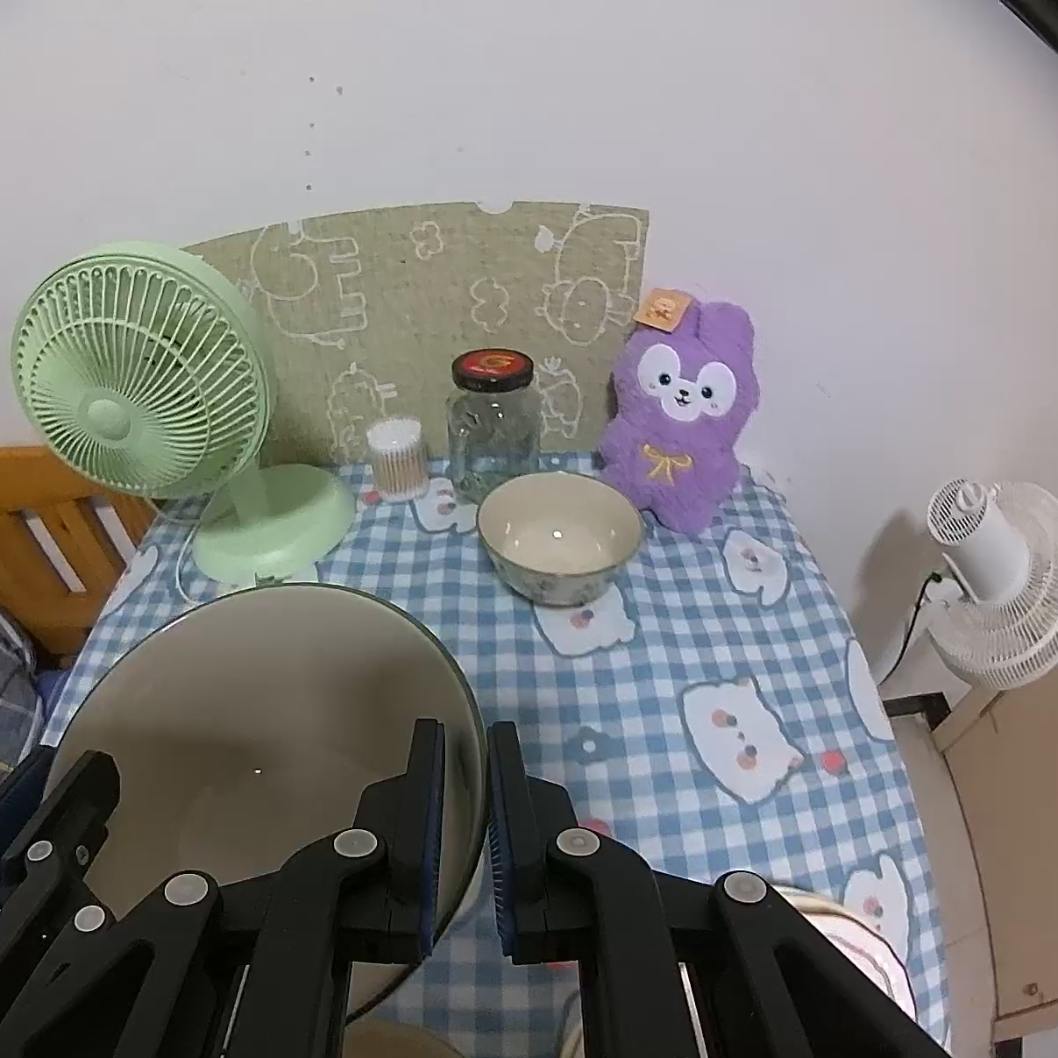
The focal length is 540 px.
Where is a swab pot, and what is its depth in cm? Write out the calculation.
Position in the image: (396, 456)
Edges: (390, 418), (404, 501)
Apparent span = √((404 − 390)² + (501 − 418)²) = 84 px
Real span ≈ 8.4 cm
Depth = focal length × real span ÷ apparent span = 540 × 8.4 ÷ 84 = 54.0 cm
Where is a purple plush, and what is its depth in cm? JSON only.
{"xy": [678, 420], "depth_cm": 42.6}
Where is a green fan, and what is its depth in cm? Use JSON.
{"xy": [140, 394], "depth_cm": 28.0}
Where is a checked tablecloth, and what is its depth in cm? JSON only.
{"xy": [685, 629], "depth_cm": 40.9}
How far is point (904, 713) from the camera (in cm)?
103.8
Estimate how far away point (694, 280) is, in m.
0.416
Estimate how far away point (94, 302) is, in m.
0.235
